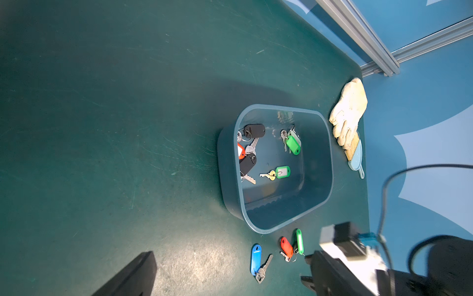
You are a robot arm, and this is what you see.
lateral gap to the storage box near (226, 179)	0.4 inches left
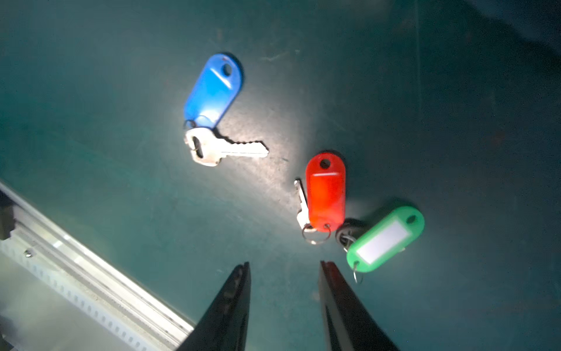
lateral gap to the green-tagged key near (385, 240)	2.2 inches right
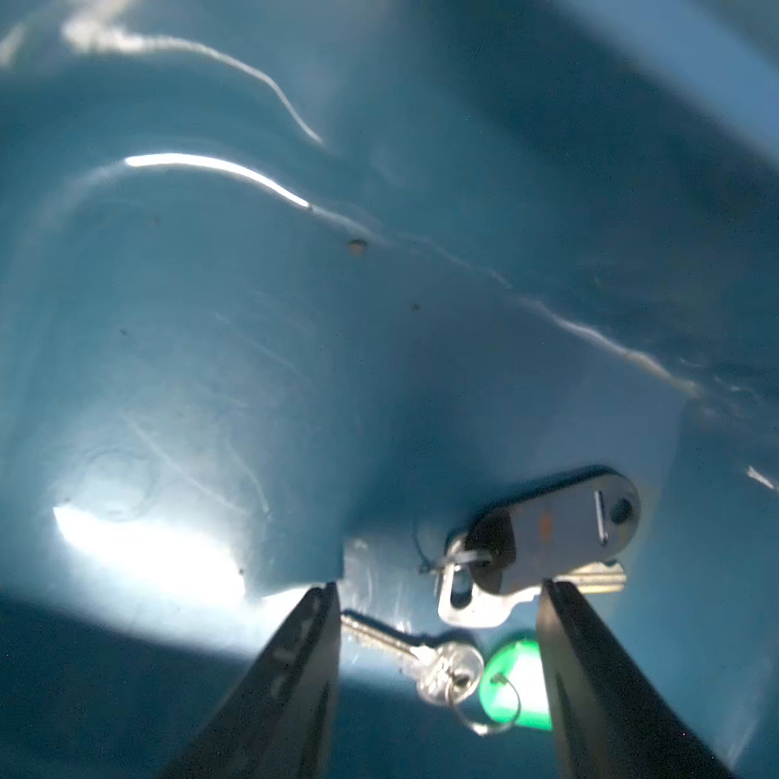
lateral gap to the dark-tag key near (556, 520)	1.1 inches right
